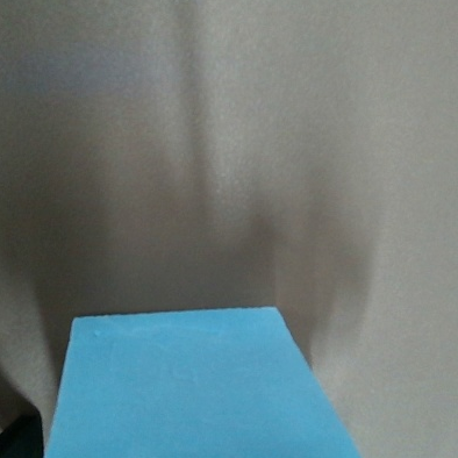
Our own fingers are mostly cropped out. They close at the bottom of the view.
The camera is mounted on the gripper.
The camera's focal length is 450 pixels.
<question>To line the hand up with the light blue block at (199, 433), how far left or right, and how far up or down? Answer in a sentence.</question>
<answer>Move 1.0cm to the right and 3.5cm up.</answer>
